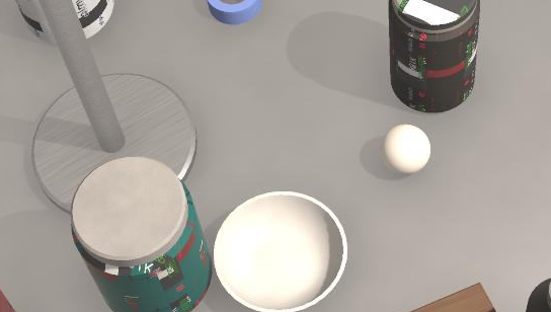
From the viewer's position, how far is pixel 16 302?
100.7 centimetres

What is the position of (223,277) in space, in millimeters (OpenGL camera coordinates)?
(-39, -91, -973)

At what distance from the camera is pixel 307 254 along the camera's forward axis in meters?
1.000

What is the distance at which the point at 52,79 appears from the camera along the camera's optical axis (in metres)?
1.106

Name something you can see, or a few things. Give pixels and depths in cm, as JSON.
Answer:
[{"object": "jar", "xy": [141, 240], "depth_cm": 88.8}, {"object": "bowl", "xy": [280, 252], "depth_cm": 100.3}]

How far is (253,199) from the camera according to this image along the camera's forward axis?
3.286ft

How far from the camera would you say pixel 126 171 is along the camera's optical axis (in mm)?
916

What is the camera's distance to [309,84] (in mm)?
1080

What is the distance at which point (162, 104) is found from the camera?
1.067 metres

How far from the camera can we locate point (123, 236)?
0.891m

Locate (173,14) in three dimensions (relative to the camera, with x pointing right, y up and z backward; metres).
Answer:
(-0.089, 0.124, -1.128)
